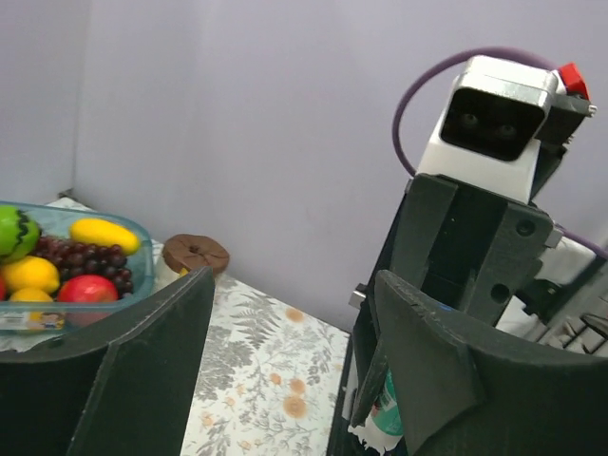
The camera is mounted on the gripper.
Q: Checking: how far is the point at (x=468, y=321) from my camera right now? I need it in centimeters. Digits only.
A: 9.2
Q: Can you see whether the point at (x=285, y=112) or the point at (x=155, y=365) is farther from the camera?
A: point at (x=285, y=112)
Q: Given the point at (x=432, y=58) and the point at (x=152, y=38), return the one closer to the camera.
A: point at (x=432, y=58)
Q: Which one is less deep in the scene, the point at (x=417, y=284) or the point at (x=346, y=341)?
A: point at (x=417, y=284)
